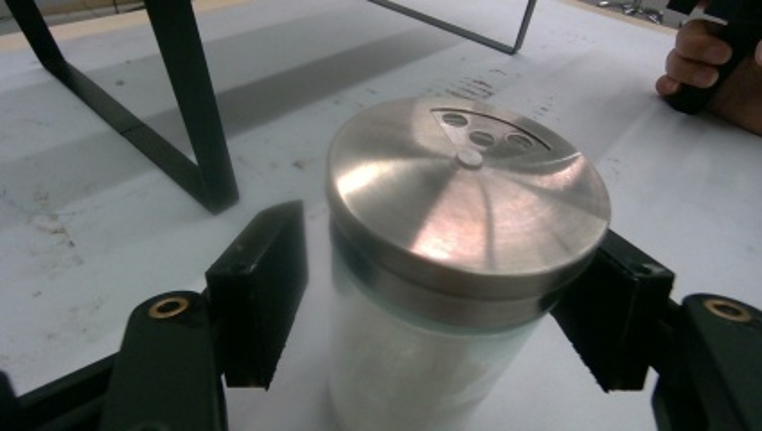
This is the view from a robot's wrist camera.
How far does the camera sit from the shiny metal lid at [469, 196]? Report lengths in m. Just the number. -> 0.062
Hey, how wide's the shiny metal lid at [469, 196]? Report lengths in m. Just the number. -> 0.042
